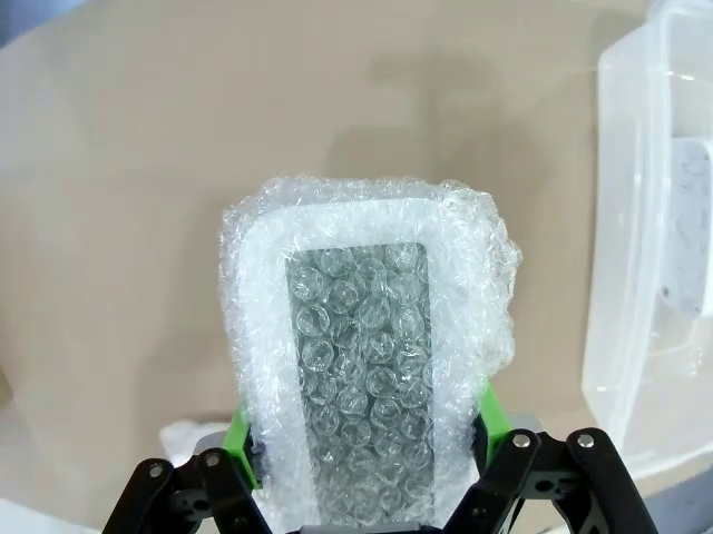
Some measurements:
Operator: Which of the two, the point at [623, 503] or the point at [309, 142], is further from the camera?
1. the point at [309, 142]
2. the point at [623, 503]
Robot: 1.
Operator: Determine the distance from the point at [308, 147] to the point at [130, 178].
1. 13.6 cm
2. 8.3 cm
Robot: 1.
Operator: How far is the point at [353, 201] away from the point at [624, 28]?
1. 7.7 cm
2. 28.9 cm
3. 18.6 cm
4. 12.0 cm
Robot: 2.
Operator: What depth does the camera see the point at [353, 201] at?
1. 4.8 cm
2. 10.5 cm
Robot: 2.
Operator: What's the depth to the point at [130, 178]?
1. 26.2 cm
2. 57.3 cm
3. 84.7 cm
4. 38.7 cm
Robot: 1.
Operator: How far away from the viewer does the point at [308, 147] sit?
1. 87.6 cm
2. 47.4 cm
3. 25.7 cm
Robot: 3.
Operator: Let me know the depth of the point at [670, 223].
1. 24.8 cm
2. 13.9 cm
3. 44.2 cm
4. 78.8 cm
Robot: 1.
